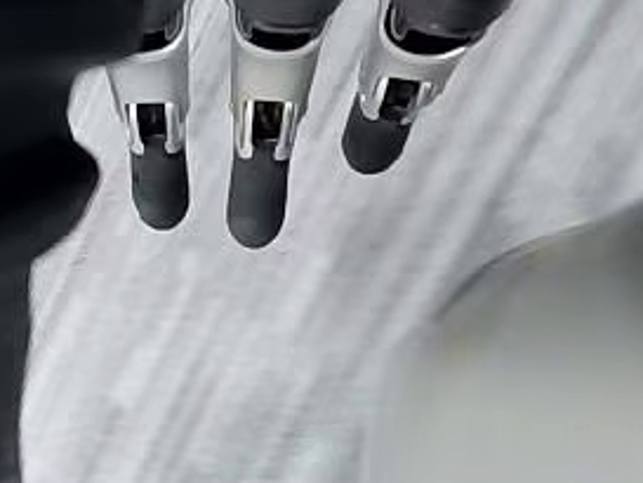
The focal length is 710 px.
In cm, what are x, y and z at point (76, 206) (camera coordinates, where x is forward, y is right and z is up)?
(6.6, -2.4, 0.3)

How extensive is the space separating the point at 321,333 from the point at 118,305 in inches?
7.55

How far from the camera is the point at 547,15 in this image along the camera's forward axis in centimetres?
53.7

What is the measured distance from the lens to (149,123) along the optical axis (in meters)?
0.14

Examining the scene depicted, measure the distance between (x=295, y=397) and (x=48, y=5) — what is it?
53.1 cm

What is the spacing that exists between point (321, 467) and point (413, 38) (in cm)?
47.4

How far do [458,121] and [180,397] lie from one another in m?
0.32

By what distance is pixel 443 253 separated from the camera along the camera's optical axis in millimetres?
543

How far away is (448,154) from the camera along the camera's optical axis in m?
0.55

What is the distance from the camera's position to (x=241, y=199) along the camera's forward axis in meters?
0.18

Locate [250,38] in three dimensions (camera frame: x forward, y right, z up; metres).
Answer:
(0.131, -0.013, 0.037)

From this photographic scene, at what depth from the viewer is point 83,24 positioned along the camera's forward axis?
0.204ft

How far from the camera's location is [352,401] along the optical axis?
0.55m

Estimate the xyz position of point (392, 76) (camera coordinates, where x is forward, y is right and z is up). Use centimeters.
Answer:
(15.1, 1.4, 3.3)

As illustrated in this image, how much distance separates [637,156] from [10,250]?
20.28 inches

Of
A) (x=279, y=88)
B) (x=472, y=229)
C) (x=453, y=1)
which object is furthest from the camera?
(x=472, y=229)

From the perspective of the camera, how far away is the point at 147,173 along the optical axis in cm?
15.1

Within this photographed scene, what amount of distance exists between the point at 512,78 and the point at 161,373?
14.31 inches

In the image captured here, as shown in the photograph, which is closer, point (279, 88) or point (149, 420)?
point (279, 88)

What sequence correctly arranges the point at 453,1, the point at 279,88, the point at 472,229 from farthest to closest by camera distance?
1. the point at 472,229
2. the point at 279,88
3. the point at 453,1

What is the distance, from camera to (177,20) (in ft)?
0.36

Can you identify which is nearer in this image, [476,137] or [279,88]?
[279,88]
